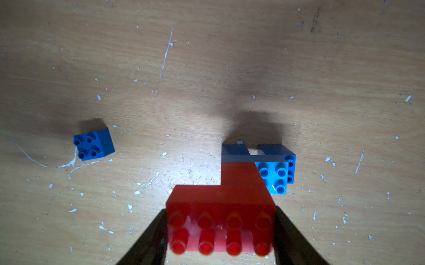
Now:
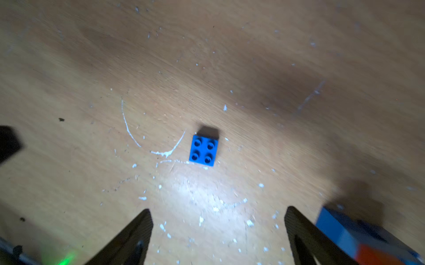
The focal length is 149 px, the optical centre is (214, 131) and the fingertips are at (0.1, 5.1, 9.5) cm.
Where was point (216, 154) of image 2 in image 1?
[113, 144]
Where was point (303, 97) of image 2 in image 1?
[162, 54]
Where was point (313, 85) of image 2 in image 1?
[166, 38]
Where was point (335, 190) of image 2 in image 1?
[230, 129]
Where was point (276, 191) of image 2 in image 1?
[179, 153]
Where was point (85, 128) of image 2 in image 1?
out of view
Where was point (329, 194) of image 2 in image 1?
[225, 135]
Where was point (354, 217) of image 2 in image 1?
[252, 145]
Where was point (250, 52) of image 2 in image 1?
[94, 33]
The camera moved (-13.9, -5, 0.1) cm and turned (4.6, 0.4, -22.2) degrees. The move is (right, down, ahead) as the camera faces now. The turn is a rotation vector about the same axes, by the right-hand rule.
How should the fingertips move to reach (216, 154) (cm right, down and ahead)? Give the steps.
Match in image 1: (113, 144)
Lens distortion: small
With the camera's turn undone = (113, 144) rotated by (-4.6, -0.4, 22.2) degrees = (112, 116)
Disparity in x = 112 - 216 = -104 px
Pixels from centre = 112 - 214 = -102 px
Depth = (focal length * move right - pixels from centre * move ahead) / disparity = (149 * (-13.9) - (-102) * 0.1) / (-104) = (-2071.1 - (-10.2)) / (-104) = -2060.9 / (-104) = 19.8 cm
Right of the camera ~ 0.2 cm
Down from the camera ~ 2.9 cm
Offset = (right, down, depth) - fingertips = (0.2, 2.9, 19.8) - (0.1, 5.1, 9.5) = (0.1, -2.2, 10.3) cm
Between the fingers? no
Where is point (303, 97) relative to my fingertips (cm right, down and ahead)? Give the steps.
Match in image 1: (162, 54)
Lens distortion: small
With the camera's turn undone = (162, 54) rotated by (-4.6, -0.4, 22.2) degrees = (192, 55)
Disparity in x = 192 - 303 = -111 px
Pixels from centre = 192 - 214 = -22 px
Depth = (focal length * move right - pixels from centre * move ahead) / disparity = (149 * (-13.9) - (-22) * 0.1) / (-111) = (-2071.1 - (-2.2)) / (-111) = -2068.9 / (-111) = 18.6 cm
Right of the camera ~ 11.0 cm
Down from the camera ~ -4.0 cm
Offset = (right, down, depth) - fingertips = (11.0, -4.0, 18.6) - (0.1, 5.1, 9.5) = (10.9, -9.1, 9.1) cm
Between the fingers? no
